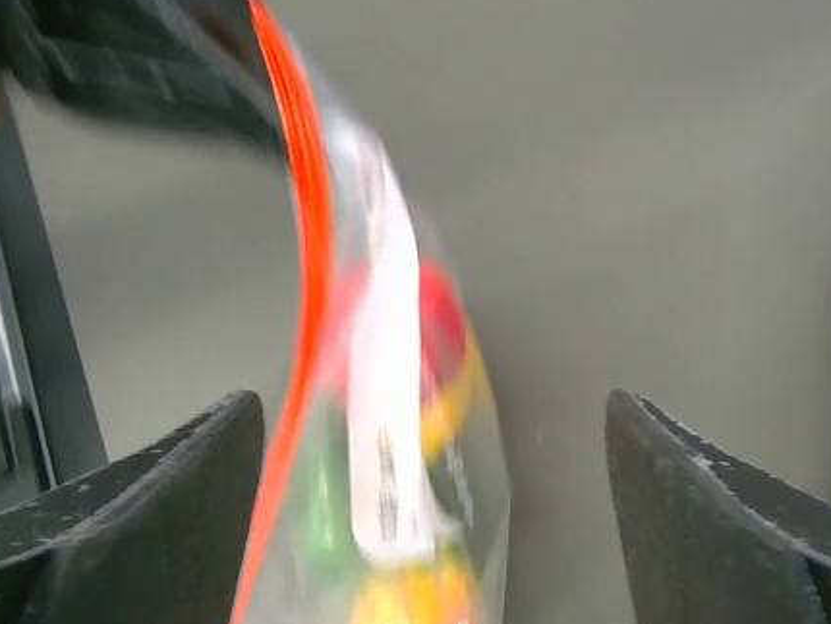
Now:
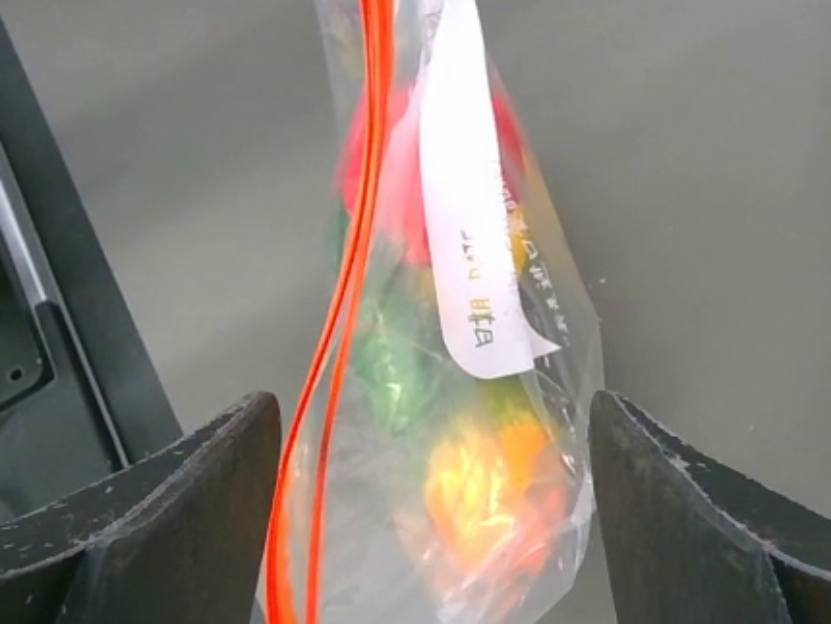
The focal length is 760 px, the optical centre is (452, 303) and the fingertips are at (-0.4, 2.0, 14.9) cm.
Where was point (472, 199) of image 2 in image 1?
[391, 405]
